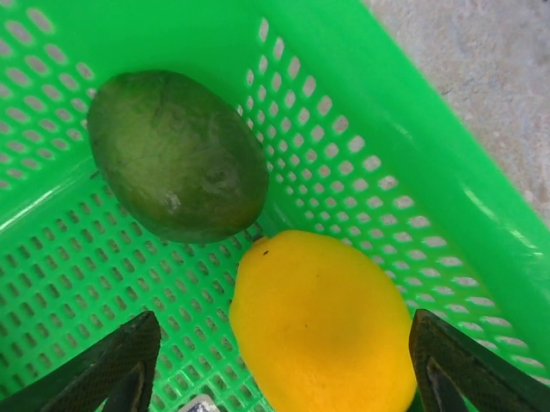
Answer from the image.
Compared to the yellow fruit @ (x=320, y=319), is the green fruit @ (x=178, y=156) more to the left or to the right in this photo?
left
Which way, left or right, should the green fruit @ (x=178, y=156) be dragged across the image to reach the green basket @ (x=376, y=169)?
right
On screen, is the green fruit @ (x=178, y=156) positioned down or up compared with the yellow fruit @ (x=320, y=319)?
up
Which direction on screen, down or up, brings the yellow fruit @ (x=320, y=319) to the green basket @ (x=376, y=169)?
up
